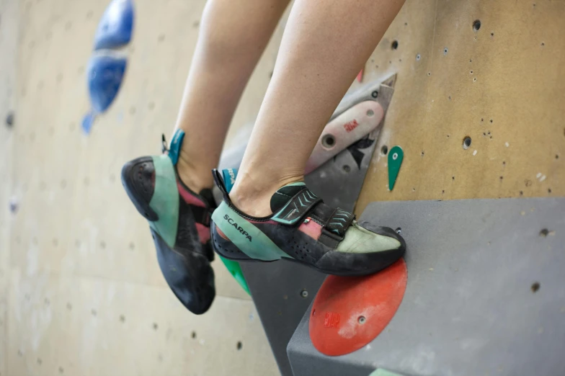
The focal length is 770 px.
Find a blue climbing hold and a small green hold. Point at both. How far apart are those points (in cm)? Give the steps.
Blue climbing hold: at (104, 79), depth: about 169.6 cm
Small green hold: at (394, 165), depth: about 104.5 cm
Gap in the image plane: about 58.6 cm
Depth gap = 169.6 - 104.5 = 65.1 cm
Distance = sqrt(gap in the image plane^2 + depth gap^2) = sqrt(58.6^2 + 65.1^2) = 87.6 cm
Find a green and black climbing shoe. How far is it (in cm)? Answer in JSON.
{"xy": [303, 233], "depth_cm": 89.0}
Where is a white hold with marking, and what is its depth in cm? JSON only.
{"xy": [345, 132], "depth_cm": 106.9}
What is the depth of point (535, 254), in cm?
81.1
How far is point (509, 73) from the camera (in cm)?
93.3
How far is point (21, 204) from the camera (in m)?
2.00
